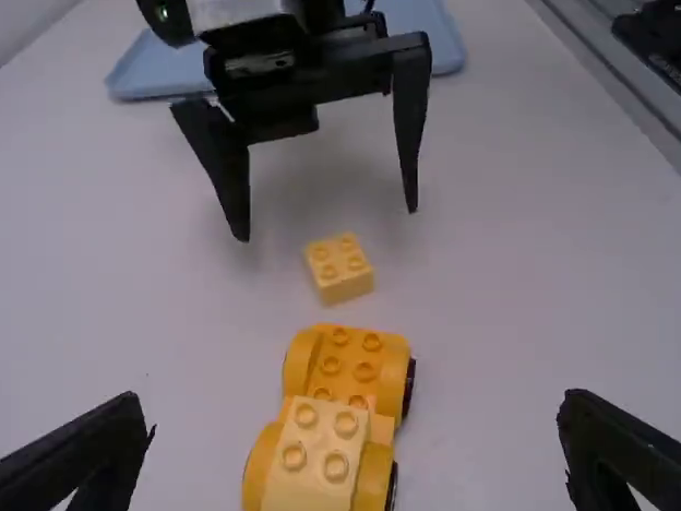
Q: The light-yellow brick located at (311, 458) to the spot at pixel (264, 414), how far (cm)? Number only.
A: 5.9
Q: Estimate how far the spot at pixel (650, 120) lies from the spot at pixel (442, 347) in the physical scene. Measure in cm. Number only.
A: 28.0
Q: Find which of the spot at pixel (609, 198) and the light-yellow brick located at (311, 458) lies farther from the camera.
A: spot at pixel (609, 198)
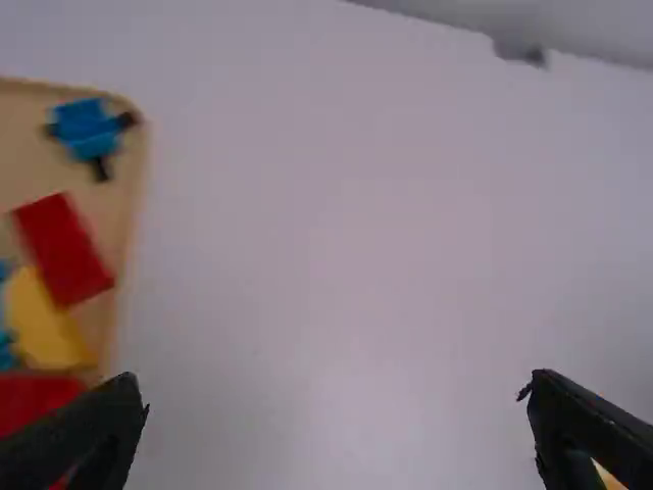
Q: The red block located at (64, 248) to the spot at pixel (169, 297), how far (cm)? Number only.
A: 6.8
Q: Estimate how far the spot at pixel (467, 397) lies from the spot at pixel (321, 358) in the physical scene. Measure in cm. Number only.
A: 11.3
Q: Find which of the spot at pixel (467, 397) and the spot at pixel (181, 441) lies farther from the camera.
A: spot at pixel (467, 397)
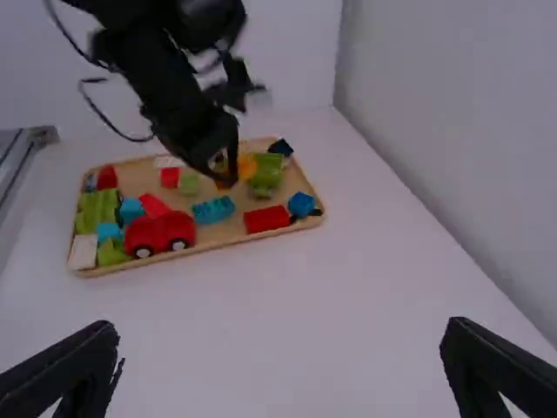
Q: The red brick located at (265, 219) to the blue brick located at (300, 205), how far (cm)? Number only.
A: 5.8
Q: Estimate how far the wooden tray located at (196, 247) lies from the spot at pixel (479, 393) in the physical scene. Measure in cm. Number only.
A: 42.8
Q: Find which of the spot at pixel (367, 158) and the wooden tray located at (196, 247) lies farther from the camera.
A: spot at pixel (367, 158)
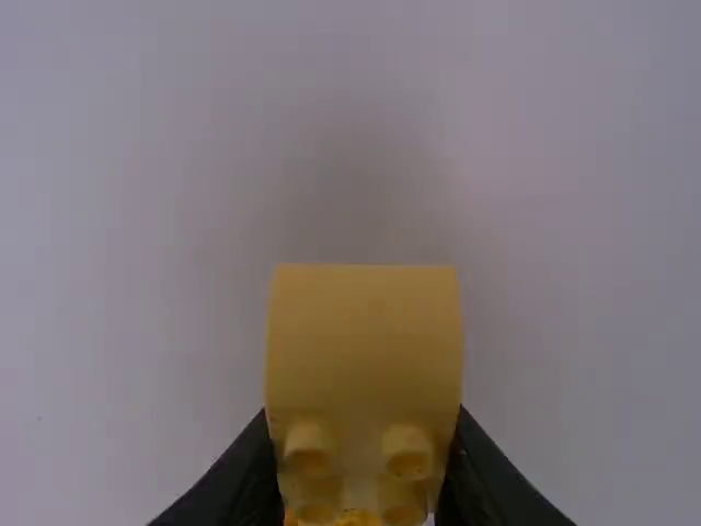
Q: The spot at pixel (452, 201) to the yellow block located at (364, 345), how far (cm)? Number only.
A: 7.5
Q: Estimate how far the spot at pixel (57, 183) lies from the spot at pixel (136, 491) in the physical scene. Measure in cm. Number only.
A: 12.0
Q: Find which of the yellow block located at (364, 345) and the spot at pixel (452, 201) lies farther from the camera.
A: spot at pixel (452, 201)
